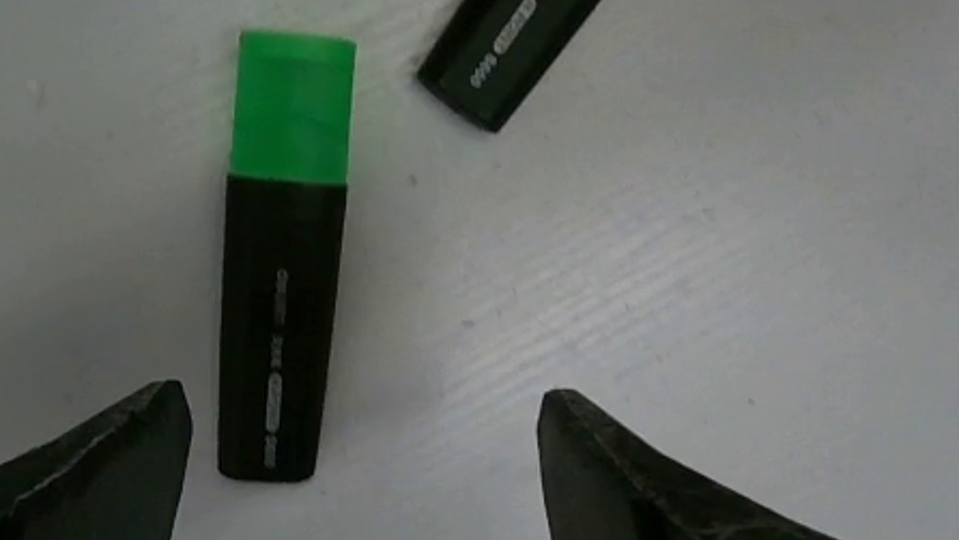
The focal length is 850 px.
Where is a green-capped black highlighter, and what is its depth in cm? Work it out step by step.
Pixel: (293, 108)
Opposite edges: (260, 480), (302, 34)
Size in pixels = sqrt((302 - 260)^2 + (480 - 34)^2) = 448 px
Real size ≈ 10.3 cm
Depth = focal length * real size / size in pixels = 850 * 10.3 / 448 = 19.5 cm
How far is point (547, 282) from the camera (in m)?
0.22
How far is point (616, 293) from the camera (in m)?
0.22
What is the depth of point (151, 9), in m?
0.19
